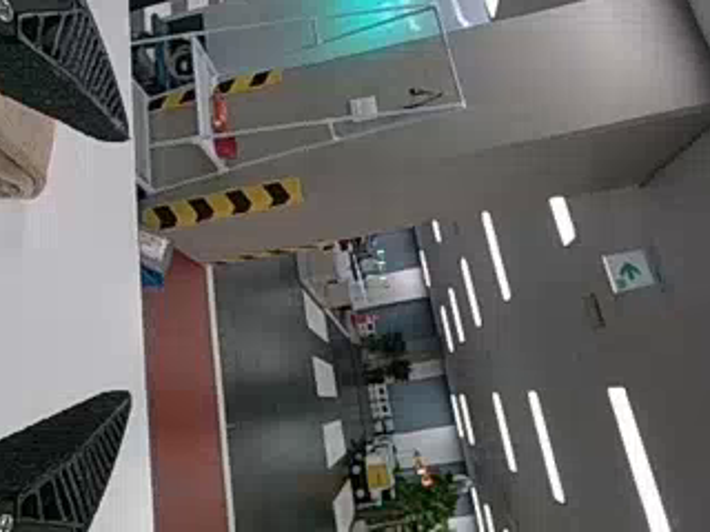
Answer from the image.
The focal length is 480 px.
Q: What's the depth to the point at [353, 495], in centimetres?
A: 834.7
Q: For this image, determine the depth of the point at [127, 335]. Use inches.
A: 20.3
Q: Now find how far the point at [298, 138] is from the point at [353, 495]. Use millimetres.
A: 7595
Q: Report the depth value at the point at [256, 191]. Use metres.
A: 2.270
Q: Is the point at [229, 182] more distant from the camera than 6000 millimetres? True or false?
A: false
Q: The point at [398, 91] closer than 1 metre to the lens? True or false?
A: false
